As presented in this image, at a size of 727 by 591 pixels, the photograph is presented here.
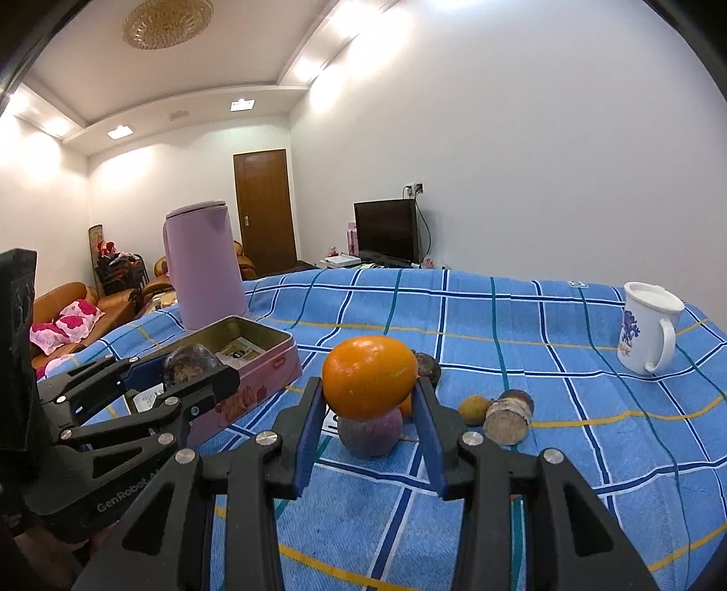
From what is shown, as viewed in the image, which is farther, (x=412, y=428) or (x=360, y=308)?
(x=360, y=308)

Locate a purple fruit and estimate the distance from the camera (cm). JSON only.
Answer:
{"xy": [370, 434], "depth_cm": 18.0}

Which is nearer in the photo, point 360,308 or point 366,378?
point 366,378

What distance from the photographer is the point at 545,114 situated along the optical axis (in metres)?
0.869

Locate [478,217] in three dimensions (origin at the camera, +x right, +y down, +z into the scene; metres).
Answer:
(0.649, -0.552, 1.459)

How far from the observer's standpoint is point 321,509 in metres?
0.151

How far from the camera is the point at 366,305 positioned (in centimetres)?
44.3

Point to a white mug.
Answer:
[648, 332]

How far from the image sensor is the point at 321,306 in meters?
0.461

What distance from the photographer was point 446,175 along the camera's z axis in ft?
5.105

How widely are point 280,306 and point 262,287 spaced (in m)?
0.090

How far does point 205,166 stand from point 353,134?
264.9 cm

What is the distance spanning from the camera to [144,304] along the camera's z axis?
102.95 inches

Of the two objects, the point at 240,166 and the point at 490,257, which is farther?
the point at 240,166

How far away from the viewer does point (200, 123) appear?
304.8 centimetres

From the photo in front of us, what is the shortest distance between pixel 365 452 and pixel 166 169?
4.747 metres

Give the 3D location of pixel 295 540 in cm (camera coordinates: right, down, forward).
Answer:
(-4.4, 14.1, 12.7)

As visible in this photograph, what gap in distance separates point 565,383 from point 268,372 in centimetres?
31.6

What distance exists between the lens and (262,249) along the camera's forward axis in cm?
422.6
